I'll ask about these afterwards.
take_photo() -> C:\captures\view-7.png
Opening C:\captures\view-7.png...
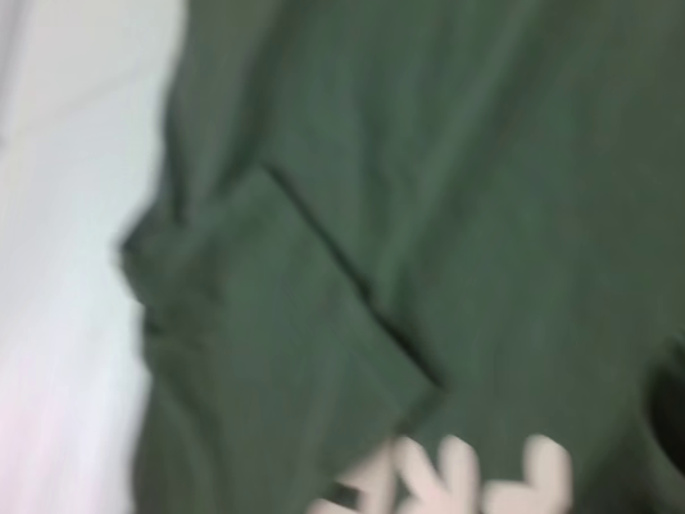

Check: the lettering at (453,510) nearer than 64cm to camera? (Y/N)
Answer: Y.
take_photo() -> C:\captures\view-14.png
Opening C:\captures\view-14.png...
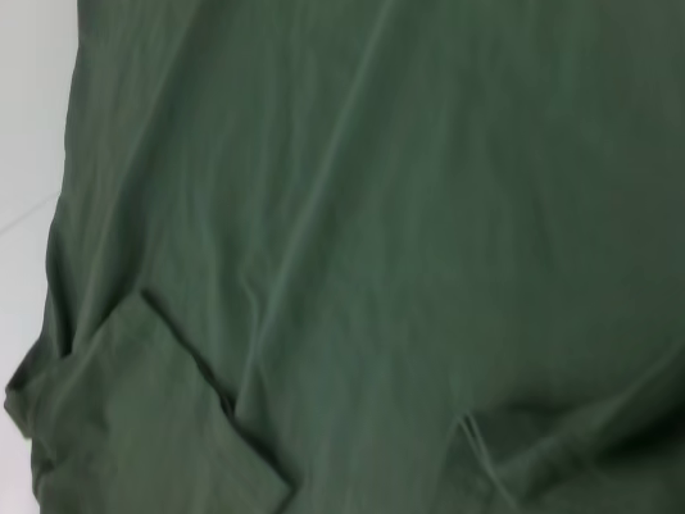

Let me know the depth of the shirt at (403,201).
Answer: I'd say 30.5cm.
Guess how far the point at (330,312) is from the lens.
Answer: The point at (330,312) sits about 31.8cm away.
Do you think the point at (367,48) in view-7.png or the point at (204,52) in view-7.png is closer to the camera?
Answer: The point at (367,48) in view-7.png is the nearer one.
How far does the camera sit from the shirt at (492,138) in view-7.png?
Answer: The depth is 30.0cm.
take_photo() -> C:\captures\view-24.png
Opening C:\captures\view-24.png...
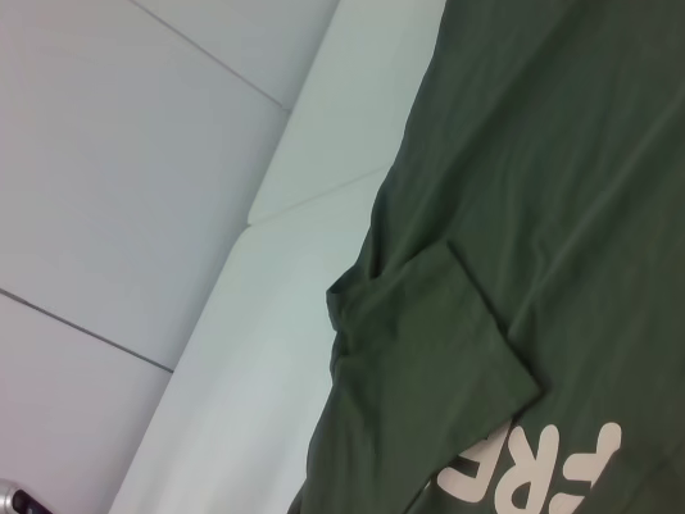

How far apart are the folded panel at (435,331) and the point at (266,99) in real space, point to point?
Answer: Best guess: 67.5cm.
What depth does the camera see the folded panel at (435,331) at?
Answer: The camera is 50.0cm from the folded panel at (435,331).
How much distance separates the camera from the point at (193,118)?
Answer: The point at (193,118) sits about 103.6cm away.
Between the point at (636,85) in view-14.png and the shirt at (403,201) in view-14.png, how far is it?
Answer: Estimated: 9.8cm.
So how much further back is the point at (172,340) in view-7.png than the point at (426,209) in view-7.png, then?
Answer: It's 10.3cm deeper.
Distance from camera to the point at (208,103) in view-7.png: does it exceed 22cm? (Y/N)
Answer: Y.
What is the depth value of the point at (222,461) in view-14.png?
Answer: The depth is 33.6cm.
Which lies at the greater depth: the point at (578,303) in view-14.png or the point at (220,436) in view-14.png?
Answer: My answer is the point at (220,436) in view-14.png.
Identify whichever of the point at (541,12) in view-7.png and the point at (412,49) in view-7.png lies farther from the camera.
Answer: Looks like the point at (412,49) in view-7.png.
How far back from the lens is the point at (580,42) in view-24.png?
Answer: It's about 53.1cm away.
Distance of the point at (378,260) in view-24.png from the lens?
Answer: About 62.1cm.
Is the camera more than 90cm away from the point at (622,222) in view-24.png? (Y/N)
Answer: N.
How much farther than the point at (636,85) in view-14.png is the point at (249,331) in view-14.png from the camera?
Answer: Close to 11.4cm.
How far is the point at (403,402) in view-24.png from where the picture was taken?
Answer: Roughly 49.2cm.
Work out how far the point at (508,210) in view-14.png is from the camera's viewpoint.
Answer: Close to 26.6cm.
